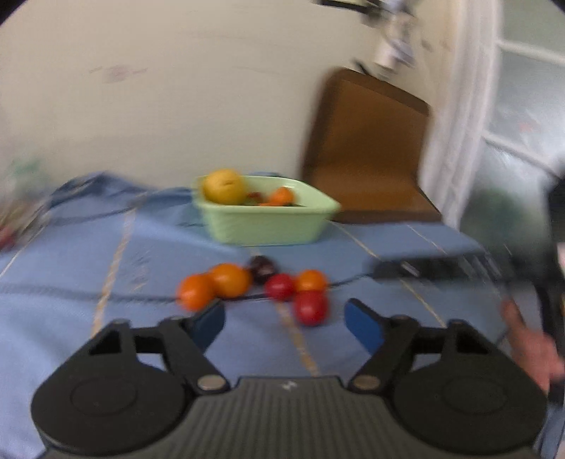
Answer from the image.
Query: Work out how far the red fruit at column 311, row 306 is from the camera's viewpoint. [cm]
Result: Approximately 19.8 cm.
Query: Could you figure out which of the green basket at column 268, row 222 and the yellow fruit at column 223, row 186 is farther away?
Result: The yellow fruit.
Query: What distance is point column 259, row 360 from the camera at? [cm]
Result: Approximately 16.7 cm.
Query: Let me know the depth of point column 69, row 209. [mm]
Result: Approximately 282 mm.
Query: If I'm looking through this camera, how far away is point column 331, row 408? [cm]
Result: Approximately 4.9 cm.
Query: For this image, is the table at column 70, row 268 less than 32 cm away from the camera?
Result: Yep.
